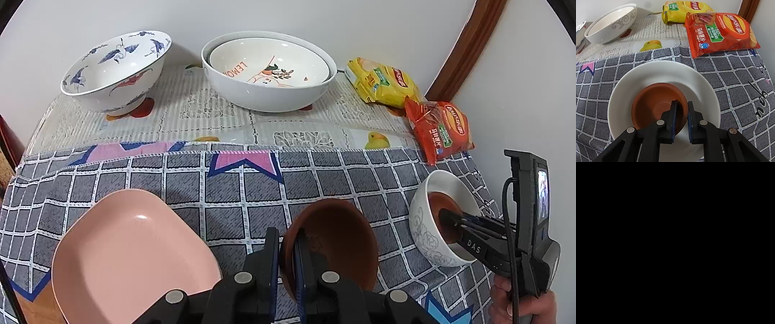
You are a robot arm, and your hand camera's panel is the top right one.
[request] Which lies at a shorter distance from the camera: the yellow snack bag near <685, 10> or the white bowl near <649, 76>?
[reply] the white bowl
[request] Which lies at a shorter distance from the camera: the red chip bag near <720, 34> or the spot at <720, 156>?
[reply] the spot at <720, 156>
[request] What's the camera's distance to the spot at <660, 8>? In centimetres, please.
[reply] 29.7 cm
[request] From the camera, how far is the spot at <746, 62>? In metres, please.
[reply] 0.187 m
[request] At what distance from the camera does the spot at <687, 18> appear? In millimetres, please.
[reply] 193 mm
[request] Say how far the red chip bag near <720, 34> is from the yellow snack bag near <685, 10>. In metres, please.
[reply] 0.138 m
